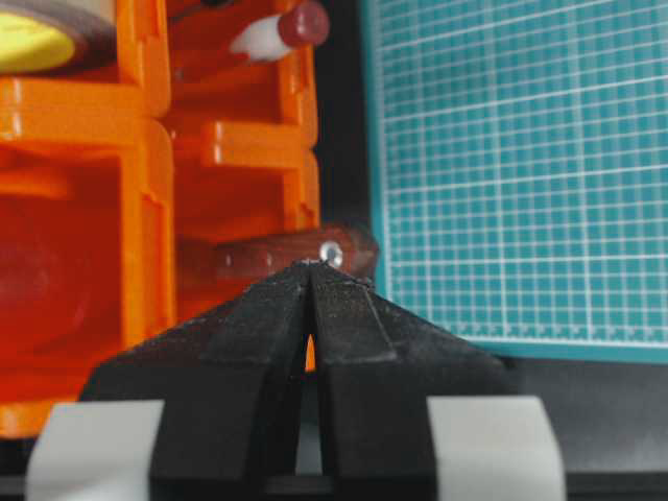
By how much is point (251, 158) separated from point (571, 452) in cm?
26.0

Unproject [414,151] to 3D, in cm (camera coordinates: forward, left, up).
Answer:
(44.5, -6.3, 6.3)

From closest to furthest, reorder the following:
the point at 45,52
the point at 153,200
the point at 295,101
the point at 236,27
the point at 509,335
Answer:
the point at 153,200 < the point at 45,52 < the point at 295,101 < the point at 236,27 < the point at 509,335

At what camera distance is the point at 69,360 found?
0.238 metres

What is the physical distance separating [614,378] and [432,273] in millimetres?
125

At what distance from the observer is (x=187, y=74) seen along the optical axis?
1.150ft

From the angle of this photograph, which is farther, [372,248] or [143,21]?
[372,248]

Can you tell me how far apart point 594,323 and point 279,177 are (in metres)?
0.203

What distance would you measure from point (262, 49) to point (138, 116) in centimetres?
9.4

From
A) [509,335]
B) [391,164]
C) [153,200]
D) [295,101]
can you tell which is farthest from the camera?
[391,164]

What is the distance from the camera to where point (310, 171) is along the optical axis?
312 millimetres

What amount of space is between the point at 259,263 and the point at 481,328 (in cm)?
18.0

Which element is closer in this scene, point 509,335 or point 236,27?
point 236,27

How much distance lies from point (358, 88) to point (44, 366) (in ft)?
1.013

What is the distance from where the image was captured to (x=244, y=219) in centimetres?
36.3

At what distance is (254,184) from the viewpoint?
34.9cm

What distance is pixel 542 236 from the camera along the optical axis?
0.400m

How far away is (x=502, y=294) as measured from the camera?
412 millimetres

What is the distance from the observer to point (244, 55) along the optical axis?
12.12 inches

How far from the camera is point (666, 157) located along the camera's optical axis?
365 millimetres

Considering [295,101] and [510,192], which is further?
[510,192]

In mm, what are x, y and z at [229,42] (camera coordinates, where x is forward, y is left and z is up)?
(316, 44, 97)

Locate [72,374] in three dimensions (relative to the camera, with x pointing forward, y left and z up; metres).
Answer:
(0.234, 0.088, -0.045)
